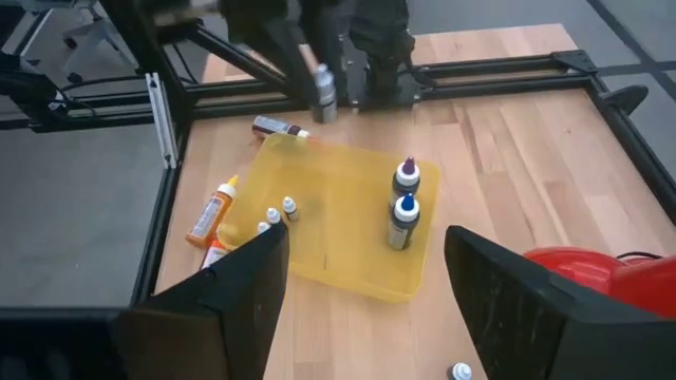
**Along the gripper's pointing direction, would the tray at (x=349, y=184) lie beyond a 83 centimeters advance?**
No.

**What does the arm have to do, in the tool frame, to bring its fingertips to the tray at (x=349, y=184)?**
Right by 0.8 centimeters, down by 12.5 centimeters, forward by 40.4 centimeters.

